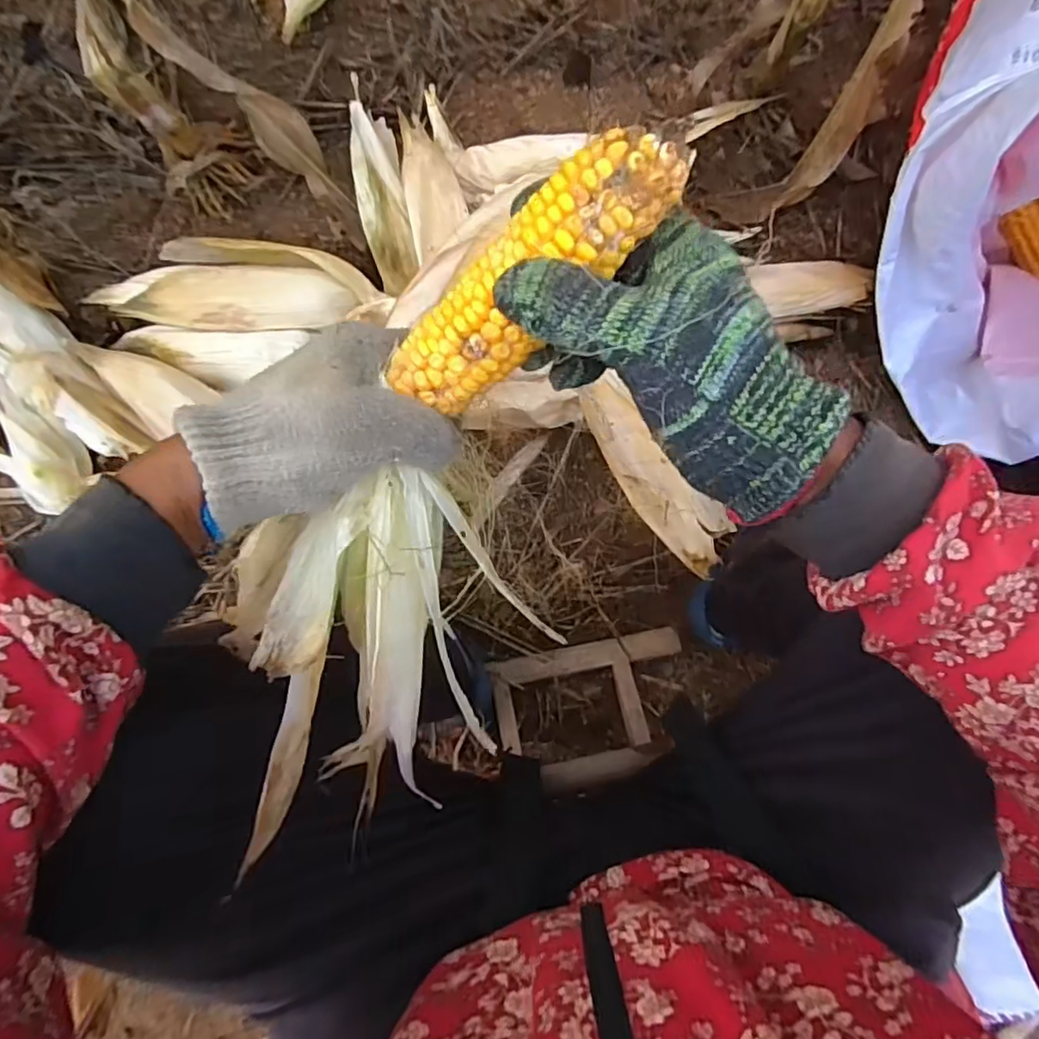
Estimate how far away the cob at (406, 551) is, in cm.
26.3
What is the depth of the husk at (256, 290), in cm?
66.3
